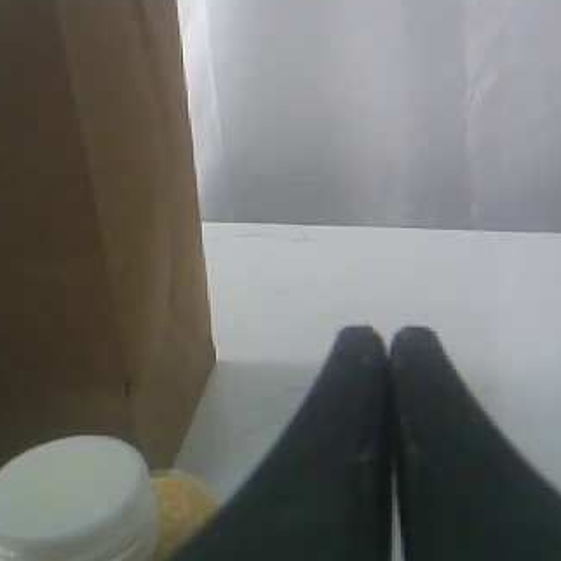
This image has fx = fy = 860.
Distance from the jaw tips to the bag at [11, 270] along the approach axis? 24.2 centimetres
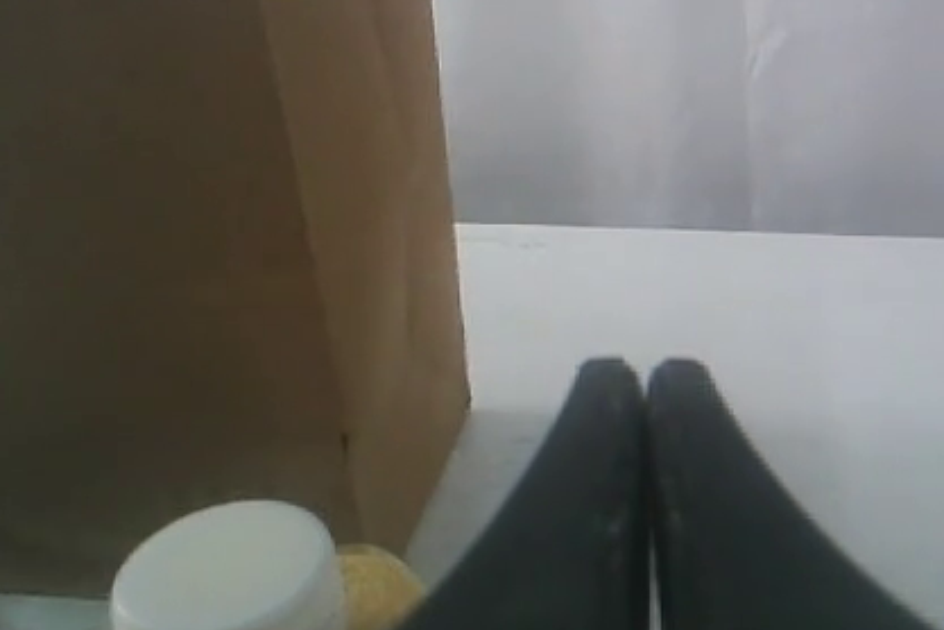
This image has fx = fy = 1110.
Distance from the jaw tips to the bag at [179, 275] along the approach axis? 24.2 centimetres
